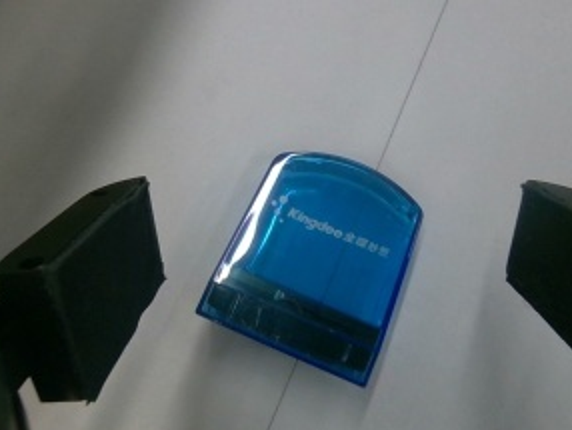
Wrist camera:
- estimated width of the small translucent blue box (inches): 1.9
